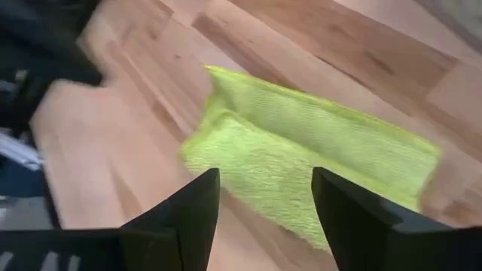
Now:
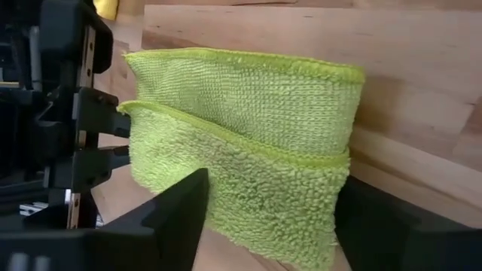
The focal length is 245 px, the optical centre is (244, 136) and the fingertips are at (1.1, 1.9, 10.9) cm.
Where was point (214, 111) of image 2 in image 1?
[316, 143]
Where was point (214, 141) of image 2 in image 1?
[315, 163]
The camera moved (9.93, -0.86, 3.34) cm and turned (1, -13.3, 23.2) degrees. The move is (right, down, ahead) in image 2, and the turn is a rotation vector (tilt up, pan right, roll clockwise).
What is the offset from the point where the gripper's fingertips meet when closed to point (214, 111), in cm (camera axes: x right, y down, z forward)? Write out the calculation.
Same point in image 1: (316, 143)
Lens distortion: small
Corrected for the turn = (316, 143) rotated by (-1, 13.3, -23.2) degrees = (379, 104)
Shift in x = 379 - 214 = 165 px
Pixels from centre = 379 - 244 = 135 px
Depth = (focal length * move right - pixels from centre * move ahead) / shift = (245 * 9.93 - 135 * 3.34) / 165 = (2432.85 - 450.9) / 165 = 1981.95 / 165 = 12.0 cm
Right of the camera = (x - centre x) * depth / focal length = (214 - 244) * 12.0 / 245 = -1.5 cm
Down from the camera = (y - centre y) * depth / focal length = (111 - 136) * 12.0 / 245 = -1.2 cm
Offset = (right, down, depth) - fingertips = (-1.5, -1.2, 12.0) - (1.1, 1.9, 10.9) = (-2.6, -3.1, 1.1) cm
Between the fingers? no
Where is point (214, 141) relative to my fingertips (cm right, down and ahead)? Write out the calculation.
Same point in image 1: (315, 163)
Lens distortion: small
Corrected for the turn = (315, 163) rotated by (-1, 13.3, -23.2) degrees = (388, 125)
Shift in x = 388 - 214 = 174 px
Pixels from centre = 388 - 244 = 144 px
Depth = (focal length * move right - pixels from centre * move ahead) / shift = (245 * 9.93 - 144 * 3.34) / 174 = (2432.85 - 480.96) / 174 = 1951.89 / 174 = 11.2 cm
Right of the camera = (x - centre x) * depth / focal length = (214 - 244) * 11.2 / 245 = -1.4 cm
Down from the camera = (y - centre y) * depth / focal length = (141 - 136) * 11.2 / 245 = 0.2 cm
Offset = (right, down, depth) - fingertips = (-1.4, 0.2, 11.2) - (1.1, 1.9, 10.9) = (-2.5, -1.7, 0.3) cm
Between the fingers? maybe
